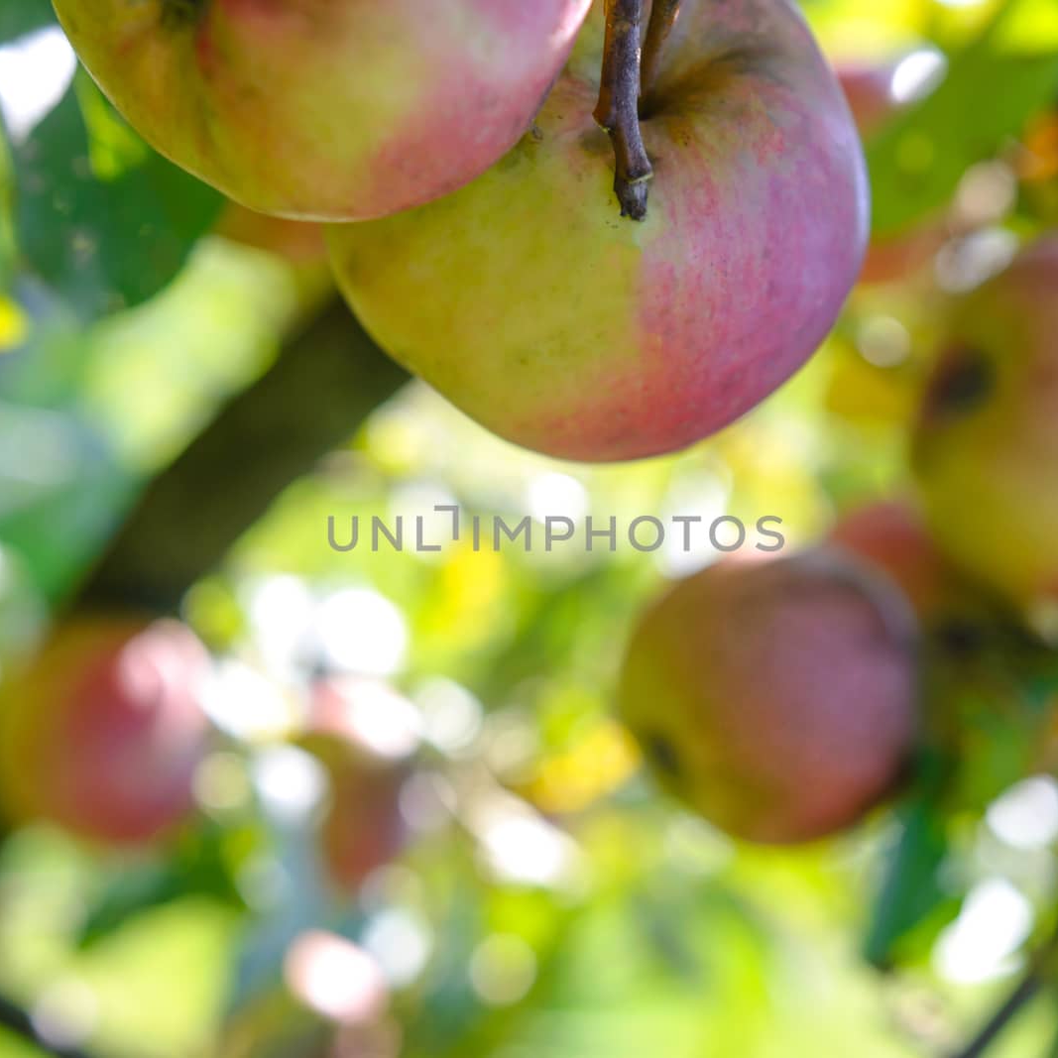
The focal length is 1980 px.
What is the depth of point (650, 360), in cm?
28.3
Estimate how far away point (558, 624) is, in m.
0.62
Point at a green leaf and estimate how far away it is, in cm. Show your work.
Position in the image: (102, 208)
Edges: (55, 110), (150, 296)
Size in pixels = sqrt((150 - 55)^2 + (296 - 110)^2) = 209 px
Physical size ≈ 3.3 cm
Distance from the camera = focal length * physical size / size in pixels = 1980 * 3.3 / 209 = 31.3 cm
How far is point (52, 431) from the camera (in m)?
0.60
